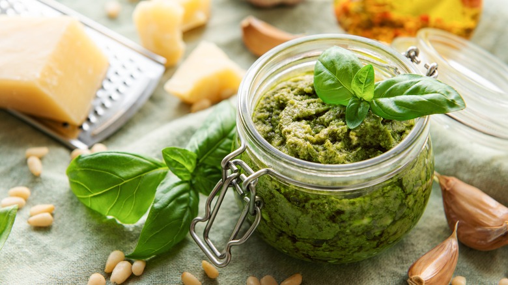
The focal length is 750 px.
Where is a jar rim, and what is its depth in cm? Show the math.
Position in the image: (313, 165)
Edges: (239, 88), (420, 135)
Span in the image = √((420 − 239)² + (135 − 88)²) = 187 px
True span ≈ 8.3 cm
Depth = focal length × true span / span in the image = 750 × 8.3 / 187 = 33.3 cm
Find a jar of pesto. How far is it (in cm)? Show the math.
Position in the image: (320, 161)
Edges: (300, 38), (337, 261)
Span in the image = √((337 − 300)² + (261 − 38)²) = 226 px
True span ≈ 10.4 cm
Depth = focal length × true span / span in the image = 750 × 10.4 / 226 = 34.5 cm
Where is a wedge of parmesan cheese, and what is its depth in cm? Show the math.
Position in the image: (205, 75)
Edges: (164, 88), (239, 66)
Span in the image = √((239 − 164)² + (88 − 66)²) = 78 px
True span ≈ 5.0 cm
Depth = focal length × true span / span in the image = 750 × 5.0 / 78 = 48.1 cm
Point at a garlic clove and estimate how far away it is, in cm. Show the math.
Position in the image: (262, 35)
Edges: (241, 31), (299, 36)
Span in the image = √((299 − 241)² + (36 − 31)²) = 58 px
True span ≈ 4.0 cm
Depth = focal length × true span / span in the image = 750 × 4.0 / 58 = 51.7 cm
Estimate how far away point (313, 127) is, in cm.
35.1
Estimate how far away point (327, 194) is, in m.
0.34
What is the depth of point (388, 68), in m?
0.38
